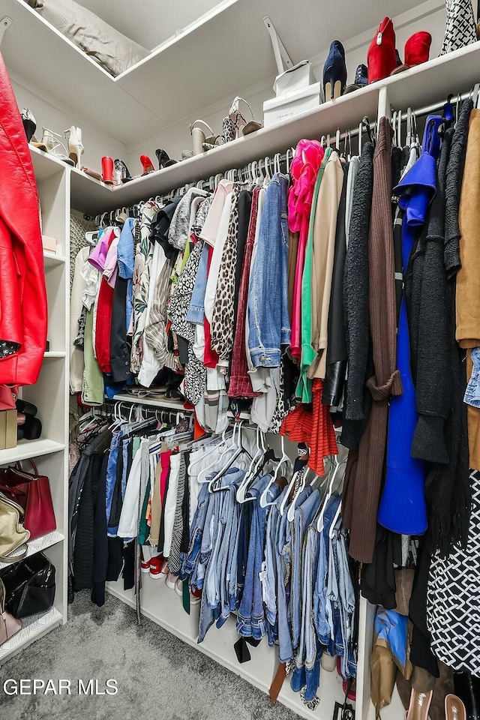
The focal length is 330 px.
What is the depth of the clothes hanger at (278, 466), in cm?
127.1
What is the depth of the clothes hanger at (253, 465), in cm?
136.5
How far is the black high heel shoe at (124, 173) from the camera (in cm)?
180.3
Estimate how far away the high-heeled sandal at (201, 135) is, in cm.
145.2
